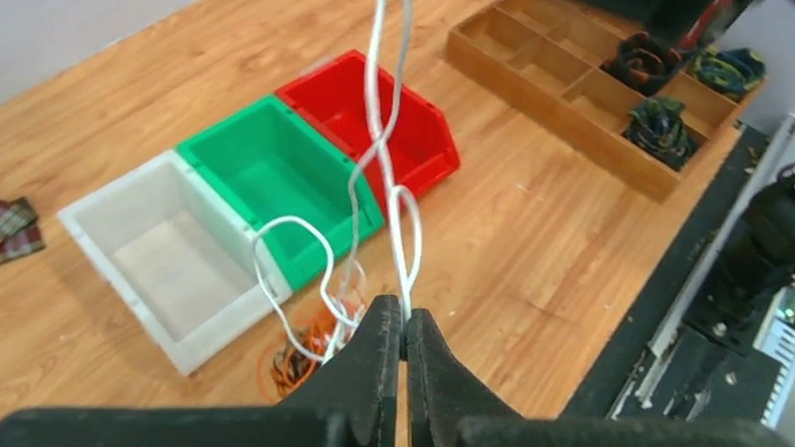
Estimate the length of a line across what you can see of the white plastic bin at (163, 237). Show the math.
Real size ≈ 18.4 cm
Opposite edges: (118, 179), (239, 332)
Size in the image = √((239 − 118)² + (332 − 179)²) = 195 px
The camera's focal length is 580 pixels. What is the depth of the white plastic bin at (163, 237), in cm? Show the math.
Depth = focal length × real size ÷ size in the image = 580 × 18.4 ÷ 195 = 54.7 cm
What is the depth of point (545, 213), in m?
0.67
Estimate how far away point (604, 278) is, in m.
0.63
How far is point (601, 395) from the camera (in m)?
0.55
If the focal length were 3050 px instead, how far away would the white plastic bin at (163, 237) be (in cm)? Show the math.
Depth = focal length × real size ÷ size in the image = 3050 × 18.4 ÷ 195 = 287.8 cm
